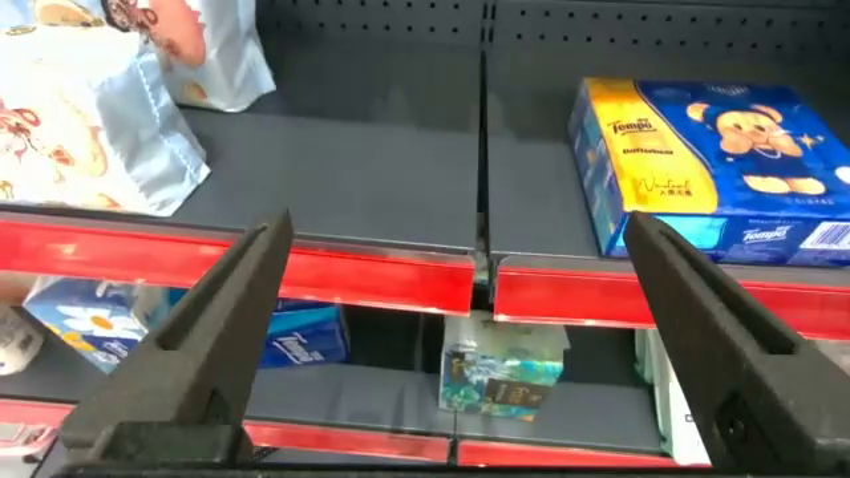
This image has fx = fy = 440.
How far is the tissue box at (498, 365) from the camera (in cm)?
48.0
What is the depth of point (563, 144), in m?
0.36
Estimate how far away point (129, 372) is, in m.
0.07
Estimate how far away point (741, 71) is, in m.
0.44
